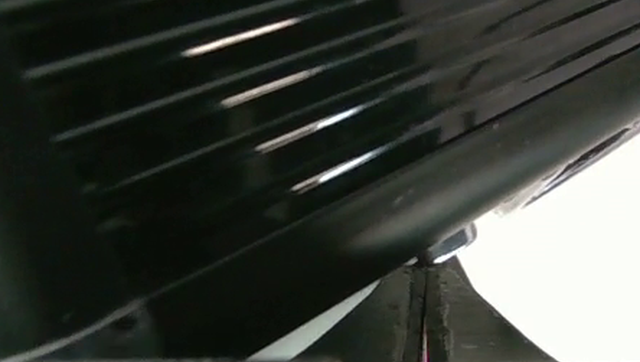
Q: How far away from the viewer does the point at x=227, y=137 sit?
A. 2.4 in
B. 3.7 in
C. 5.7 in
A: B
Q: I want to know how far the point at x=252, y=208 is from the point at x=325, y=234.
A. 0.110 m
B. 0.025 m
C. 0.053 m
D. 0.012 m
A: D
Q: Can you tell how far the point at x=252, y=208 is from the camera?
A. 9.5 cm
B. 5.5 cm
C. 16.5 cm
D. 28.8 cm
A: A
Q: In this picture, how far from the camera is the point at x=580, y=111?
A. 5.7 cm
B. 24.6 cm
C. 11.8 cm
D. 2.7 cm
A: C
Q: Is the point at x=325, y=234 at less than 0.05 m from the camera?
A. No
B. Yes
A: A
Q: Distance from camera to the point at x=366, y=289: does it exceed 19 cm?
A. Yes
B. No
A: B
